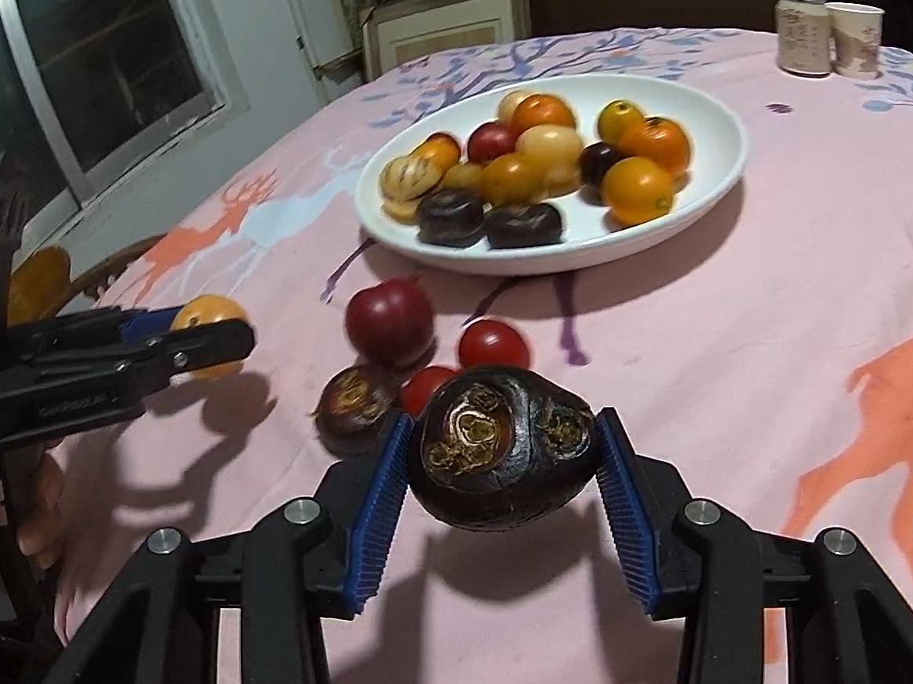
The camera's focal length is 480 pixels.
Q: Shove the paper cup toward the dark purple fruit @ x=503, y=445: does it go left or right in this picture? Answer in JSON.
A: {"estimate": "left"}
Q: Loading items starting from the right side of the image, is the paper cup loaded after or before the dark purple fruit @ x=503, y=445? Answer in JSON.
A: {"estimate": "before"}
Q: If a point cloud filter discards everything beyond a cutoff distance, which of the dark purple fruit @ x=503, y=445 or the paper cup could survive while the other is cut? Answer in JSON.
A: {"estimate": "the dark purple fruit"}
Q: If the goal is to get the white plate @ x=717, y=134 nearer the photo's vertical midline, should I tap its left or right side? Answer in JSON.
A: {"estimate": "right"}
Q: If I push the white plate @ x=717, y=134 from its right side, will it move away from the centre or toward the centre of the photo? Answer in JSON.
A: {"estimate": "toward the centre"}
